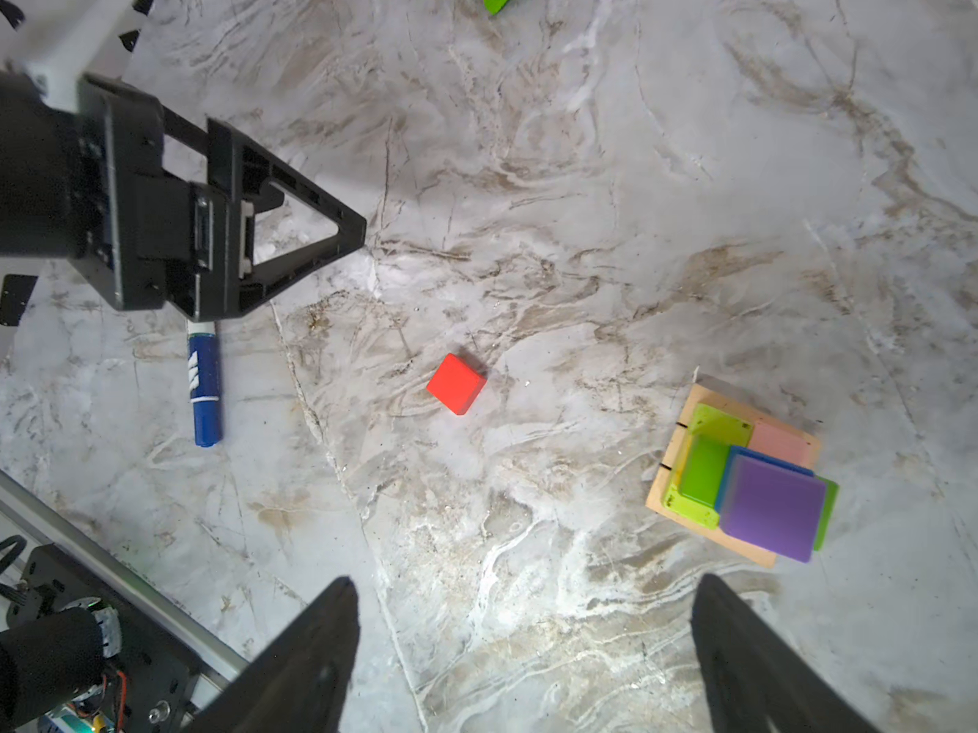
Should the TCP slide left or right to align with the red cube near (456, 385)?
Left.
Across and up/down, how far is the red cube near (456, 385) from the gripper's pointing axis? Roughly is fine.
Left 5 cm, then down 6 cm.
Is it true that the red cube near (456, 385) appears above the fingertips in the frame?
Yes.
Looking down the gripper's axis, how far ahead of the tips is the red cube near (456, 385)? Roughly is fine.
19 cm.
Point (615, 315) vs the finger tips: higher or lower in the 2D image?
Higher.
